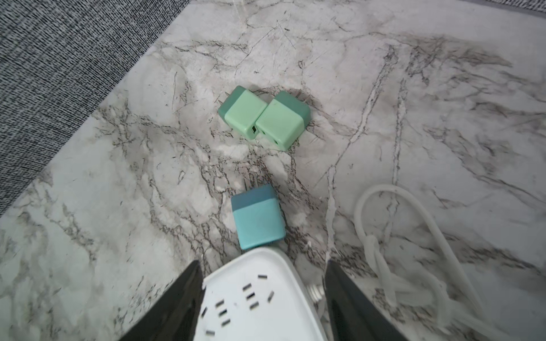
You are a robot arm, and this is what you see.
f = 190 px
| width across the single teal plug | 4.2 cm |
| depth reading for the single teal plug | 16.8 cm |
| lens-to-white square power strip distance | 14.5 cm |
